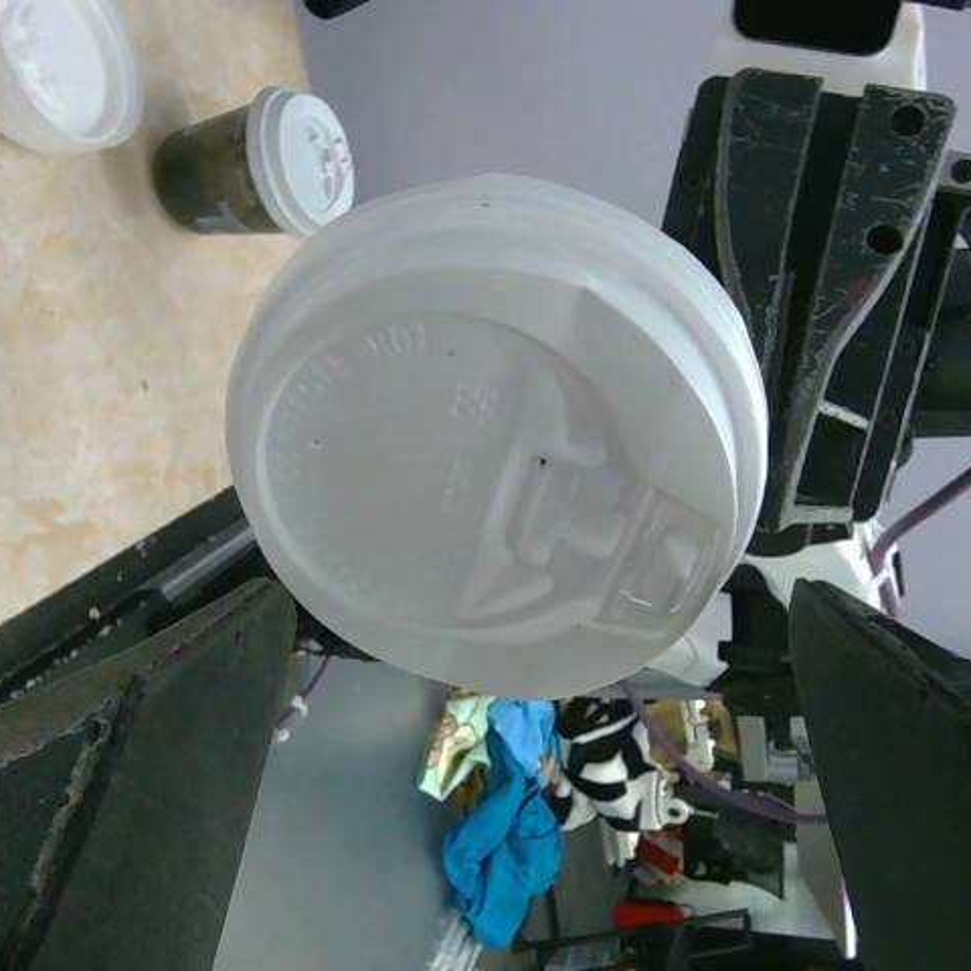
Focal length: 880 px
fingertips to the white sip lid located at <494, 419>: 4 cm.
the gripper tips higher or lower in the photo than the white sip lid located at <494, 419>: Lower.
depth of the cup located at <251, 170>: 50 cm.
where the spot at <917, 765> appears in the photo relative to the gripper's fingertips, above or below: Below.
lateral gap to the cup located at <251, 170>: 17 cm left.
